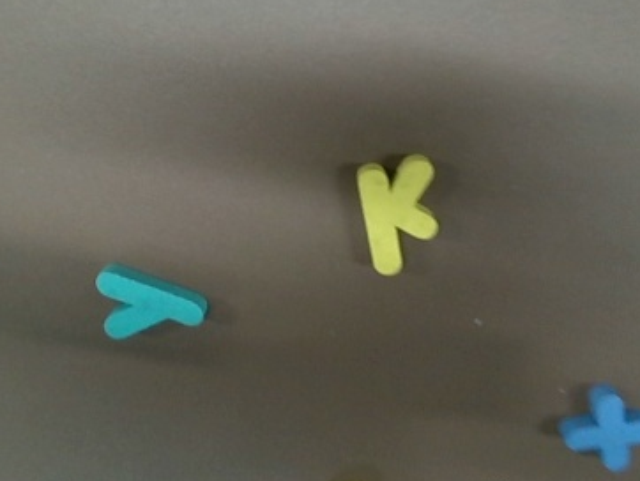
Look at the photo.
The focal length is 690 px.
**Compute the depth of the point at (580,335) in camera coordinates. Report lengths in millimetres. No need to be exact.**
222 mm

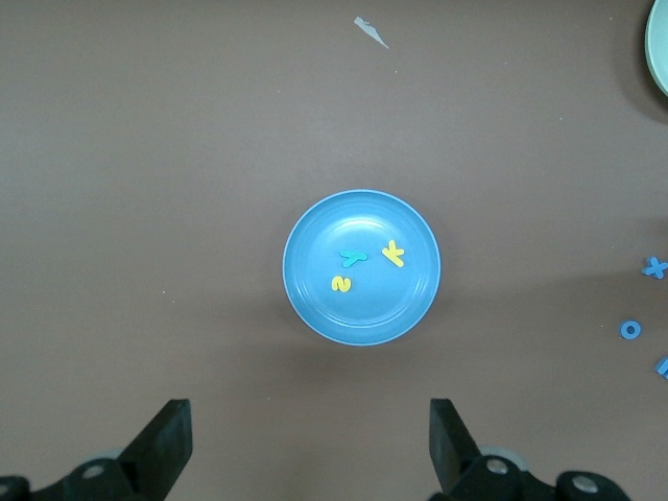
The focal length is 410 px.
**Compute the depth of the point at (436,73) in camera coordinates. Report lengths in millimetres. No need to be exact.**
507 mm

